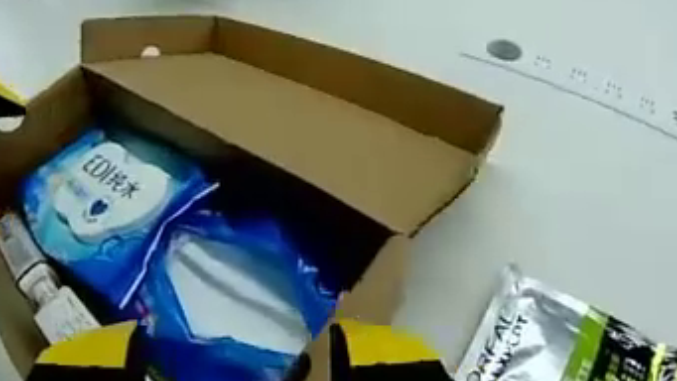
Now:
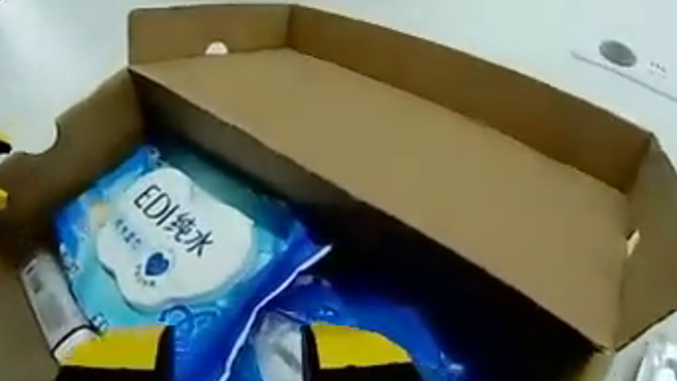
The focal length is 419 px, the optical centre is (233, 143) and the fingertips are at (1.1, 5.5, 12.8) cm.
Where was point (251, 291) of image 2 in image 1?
[162, 216]
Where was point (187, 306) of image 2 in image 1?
[120, 235]
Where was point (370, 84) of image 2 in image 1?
[273, 78]
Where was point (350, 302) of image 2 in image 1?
[232, 223]
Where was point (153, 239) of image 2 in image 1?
[96, 191]
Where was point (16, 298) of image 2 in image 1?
out of view
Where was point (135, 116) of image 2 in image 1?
[85, 103]
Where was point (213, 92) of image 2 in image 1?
[148, 84]
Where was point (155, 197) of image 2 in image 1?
[99, 163]
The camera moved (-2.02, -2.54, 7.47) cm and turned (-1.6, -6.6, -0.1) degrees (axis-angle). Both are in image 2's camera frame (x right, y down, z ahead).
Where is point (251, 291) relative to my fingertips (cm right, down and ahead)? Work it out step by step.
In image 1: (162, 216)
Lens distortion: small
With the camera's turn undone = (162, 216) rotated by (1.6, 6.6, 0.1) degrees = (211, 203)
Parallax in y = 203 − 291 = -88 px
Pixels from centre = 203 − 143 = 60 px
Depth = (focal length × move down − pixels from centre × move ahead) / parallax = (419 × (-2.54) − 60 × 7.47) / (-88) = (-1064.26 − 448.2) / (-88) = -1512.46 / (-88) = 17.2 cm
Right of the camera ≈ 0.8 cm
Down from the camera ≈ 6.4 cm
Offset = (right, down, depth) − fingertips = (0.8, 6.4, 17.2) − (1.1, 5.5, 12.8) = (-0.3, 0.9, 4.4) cm
If I closed now, would that point be between the fingertips? no
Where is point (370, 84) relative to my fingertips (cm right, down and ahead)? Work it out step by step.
In image 1: (273, 78)
Lens distortion: too large to triangulate
Estimated depth ≈ 28.1 cm
Right of the camera ≈ 9.6 cm
Down from the camera ≈ -4.1 cm
Offset = (right, down, depth) − fingertips = (9.6, -4.1, 28.1) − (1.1, 5.5, 12.8) = (8.5, -9.6, 15.3) cm
If I closed now, would that point be between the fingertips? no
